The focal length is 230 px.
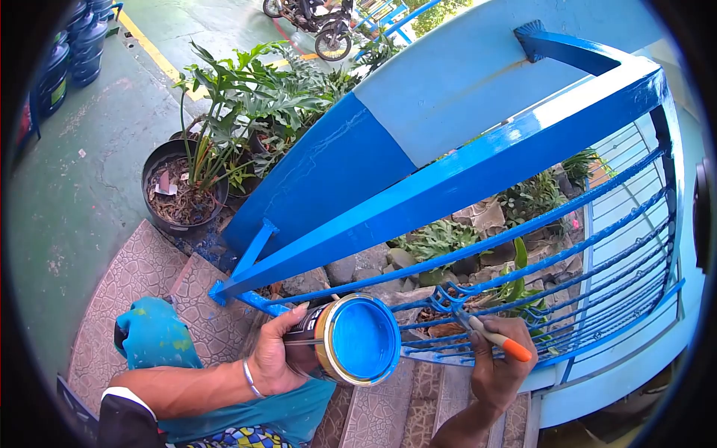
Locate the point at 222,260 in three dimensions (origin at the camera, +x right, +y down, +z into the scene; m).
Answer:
(-0.646, 0.204, 0.920)

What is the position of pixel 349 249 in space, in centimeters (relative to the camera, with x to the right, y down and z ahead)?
(-1.4, 3.8, 27.2)

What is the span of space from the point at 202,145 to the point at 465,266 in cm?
173.9

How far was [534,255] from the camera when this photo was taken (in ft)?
3.600

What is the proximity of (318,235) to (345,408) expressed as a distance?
64.7 centimetres

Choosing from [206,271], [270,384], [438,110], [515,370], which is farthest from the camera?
[206,271]

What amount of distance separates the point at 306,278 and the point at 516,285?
0.839 metres

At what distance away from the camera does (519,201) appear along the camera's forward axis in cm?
135.7

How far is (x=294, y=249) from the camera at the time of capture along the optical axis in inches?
12.93

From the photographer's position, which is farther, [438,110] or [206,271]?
[206,271]

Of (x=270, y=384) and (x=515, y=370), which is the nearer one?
(x=515, y=370)

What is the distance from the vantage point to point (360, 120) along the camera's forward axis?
443 mm

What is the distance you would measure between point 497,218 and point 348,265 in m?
1.113

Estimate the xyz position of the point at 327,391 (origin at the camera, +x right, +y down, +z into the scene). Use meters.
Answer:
(-0.093, 0.483, 0.496)

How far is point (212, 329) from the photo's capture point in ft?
1.969

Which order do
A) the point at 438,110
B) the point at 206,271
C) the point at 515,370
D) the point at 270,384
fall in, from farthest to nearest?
the point at 206,271 > the point at 438,110 > the point at 270,384 > the point at 515,370

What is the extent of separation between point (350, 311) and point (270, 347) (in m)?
0.112

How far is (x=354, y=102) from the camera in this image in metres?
0.421

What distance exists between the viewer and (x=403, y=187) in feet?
0.709

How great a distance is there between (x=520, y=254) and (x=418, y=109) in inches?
26.22

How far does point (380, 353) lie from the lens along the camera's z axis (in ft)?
0.855

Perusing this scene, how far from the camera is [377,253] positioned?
1.443 meters
